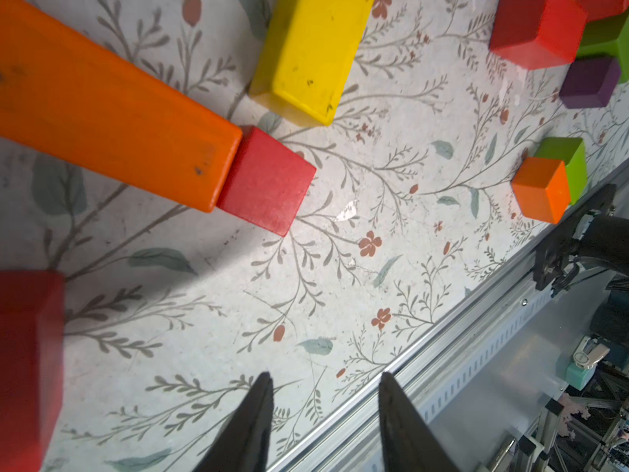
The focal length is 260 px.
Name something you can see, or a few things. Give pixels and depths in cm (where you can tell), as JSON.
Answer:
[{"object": "red cube", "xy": [267, 180], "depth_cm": 9.7}, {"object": "red block", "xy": [0, 367]}, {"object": "metal rail", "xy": [477, 327], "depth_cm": 29.2}]

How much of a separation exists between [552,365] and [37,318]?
72.9 cm

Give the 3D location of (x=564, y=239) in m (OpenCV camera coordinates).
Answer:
(0.319, 0.004, 0.325)

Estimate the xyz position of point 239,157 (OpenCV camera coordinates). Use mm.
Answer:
(-25, -25, 90)

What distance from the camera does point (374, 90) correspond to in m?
0.141

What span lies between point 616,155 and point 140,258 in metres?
0.568

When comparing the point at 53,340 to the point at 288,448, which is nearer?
the point at 53,340

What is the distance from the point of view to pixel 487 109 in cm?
19.2

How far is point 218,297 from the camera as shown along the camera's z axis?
0.131 metres

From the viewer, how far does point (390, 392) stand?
8.1cm

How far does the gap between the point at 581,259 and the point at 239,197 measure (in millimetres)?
470

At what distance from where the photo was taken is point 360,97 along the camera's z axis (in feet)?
0.454

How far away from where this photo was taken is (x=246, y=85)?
0.110m

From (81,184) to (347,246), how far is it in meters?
0.124

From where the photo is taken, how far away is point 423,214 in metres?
0.190

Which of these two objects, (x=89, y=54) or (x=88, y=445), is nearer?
(x=89, y=54)

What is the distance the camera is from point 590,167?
1.067 feet

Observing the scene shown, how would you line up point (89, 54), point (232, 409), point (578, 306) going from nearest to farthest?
point (89, 54)
point (232, 409)
point (578, 306)
